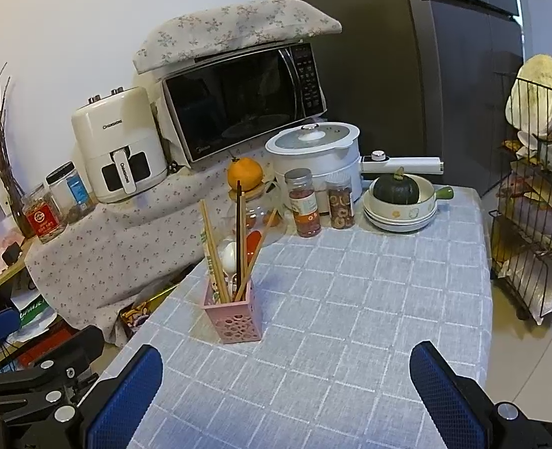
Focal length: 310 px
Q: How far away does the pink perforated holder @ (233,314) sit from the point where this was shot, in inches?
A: 17.6 in
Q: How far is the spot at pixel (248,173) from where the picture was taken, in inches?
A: 25.6 in
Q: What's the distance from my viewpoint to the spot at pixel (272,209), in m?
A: 0.735 m
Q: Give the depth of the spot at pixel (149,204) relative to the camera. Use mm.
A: 806 mm
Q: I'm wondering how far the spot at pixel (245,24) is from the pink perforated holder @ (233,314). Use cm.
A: 71.1 cm
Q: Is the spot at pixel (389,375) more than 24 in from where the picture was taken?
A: no
